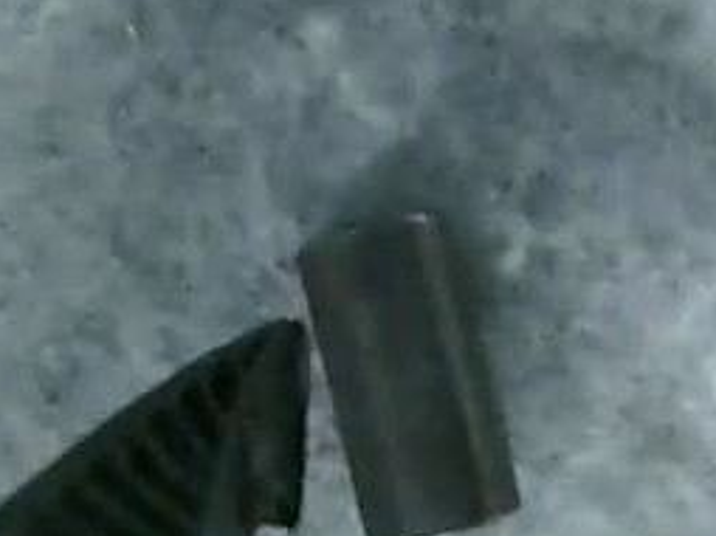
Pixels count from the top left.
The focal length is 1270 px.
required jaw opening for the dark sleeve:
1.8 centimetres
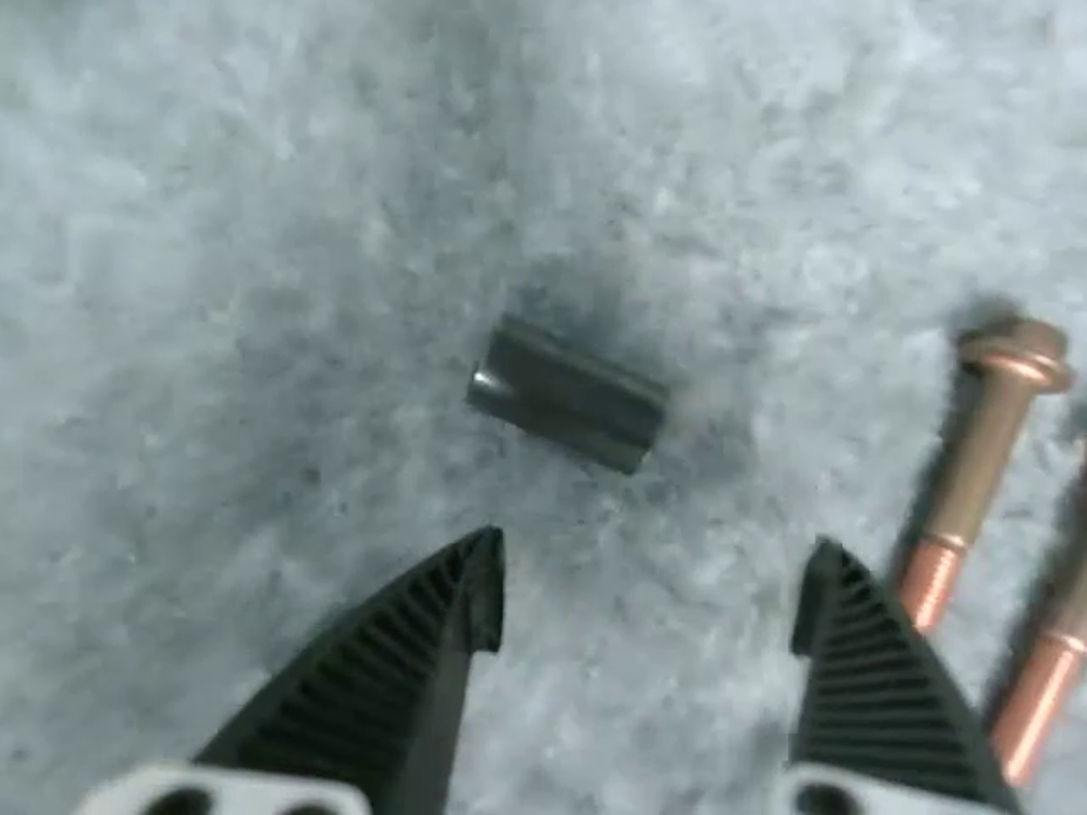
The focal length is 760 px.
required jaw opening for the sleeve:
1.7 centimetres
